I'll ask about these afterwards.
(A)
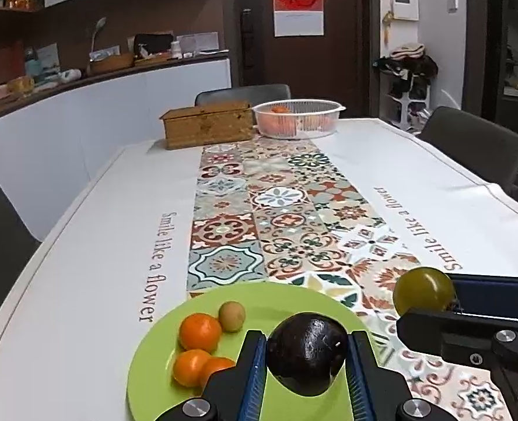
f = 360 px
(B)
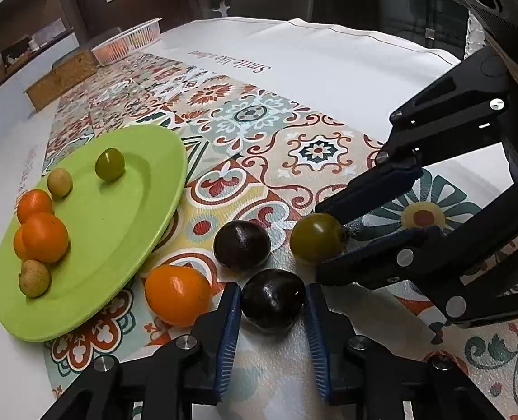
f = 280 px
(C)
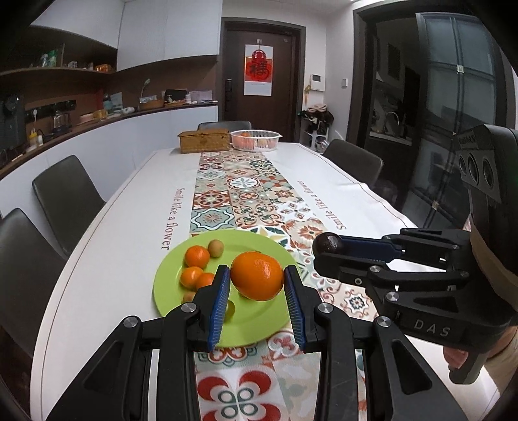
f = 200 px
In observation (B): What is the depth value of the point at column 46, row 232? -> Around 158 millimeters
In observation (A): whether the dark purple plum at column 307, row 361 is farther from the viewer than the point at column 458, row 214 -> No
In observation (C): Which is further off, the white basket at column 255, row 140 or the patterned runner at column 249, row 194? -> The white basket
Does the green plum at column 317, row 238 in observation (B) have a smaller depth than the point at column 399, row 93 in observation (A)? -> Yes
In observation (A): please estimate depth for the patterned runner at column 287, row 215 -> Around 572 millimeters
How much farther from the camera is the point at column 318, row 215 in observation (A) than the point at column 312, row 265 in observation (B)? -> 436 millimeters
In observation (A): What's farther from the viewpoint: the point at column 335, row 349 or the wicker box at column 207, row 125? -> The wicker box at column 207, row 125
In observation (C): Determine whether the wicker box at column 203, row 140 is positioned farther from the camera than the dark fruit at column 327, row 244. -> Yes
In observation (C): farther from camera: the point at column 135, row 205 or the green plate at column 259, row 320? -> The point at column 135, row 205
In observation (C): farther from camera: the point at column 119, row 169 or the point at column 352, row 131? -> The point at column 352, row 131
